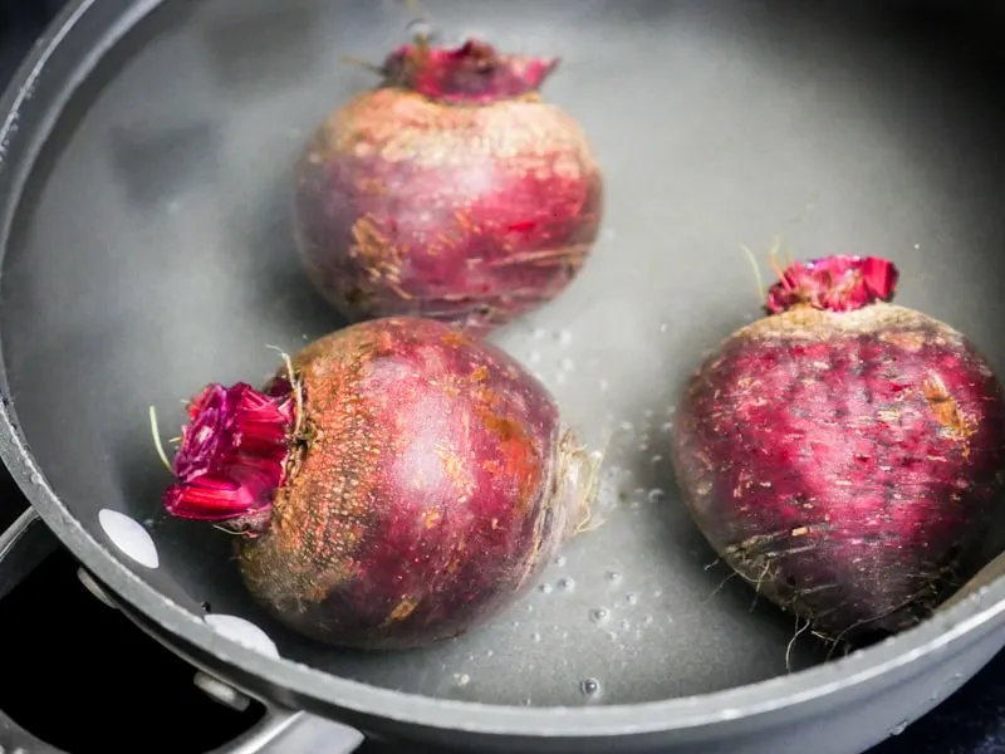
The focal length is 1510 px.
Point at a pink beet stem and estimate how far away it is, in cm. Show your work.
Pixel: (465, 72)
Edge pixels: (383, 68), (548, 76)
Span in the image = √((548 − 383)² + (76 − 68)²) = 165 px
True span ≈ 4.4 cm
Depth = focal length × true span ÷ span in the image = 1510 × 4.4 ÷ 165 = 40.3 cm
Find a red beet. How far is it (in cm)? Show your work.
Pixel: (387, 484)
Edge pixels: (165, 495), (594, 480)
Span in the image = √((594 − 165)² + (495 − 480)²) = 429 px
True span ≈ 9.8 cm
Depth = focal length × true span ÷ span in the image = 1510 × 9.8 ÷ 429 = 34.5 cm
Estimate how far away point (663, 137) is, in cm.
48.3
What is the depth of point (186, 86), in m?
0.452
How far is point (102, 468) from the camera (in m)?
0.390
